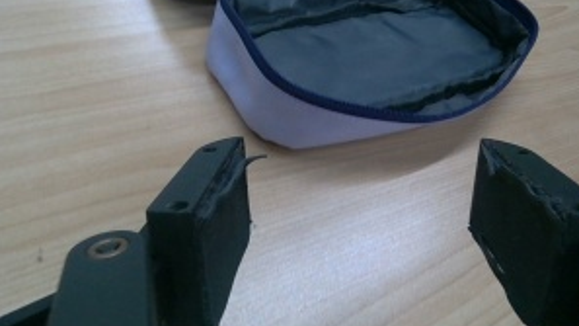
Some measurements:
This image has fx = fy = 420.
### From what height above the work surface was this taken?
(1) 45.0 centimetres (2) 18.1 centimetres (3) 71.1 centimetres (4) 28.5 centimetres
(2)

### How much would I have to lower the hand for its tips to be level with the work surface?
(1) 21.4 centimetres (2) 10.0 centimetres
(2)

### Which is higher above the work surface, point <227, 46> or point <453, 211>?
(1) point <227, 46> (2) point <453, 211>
(1)

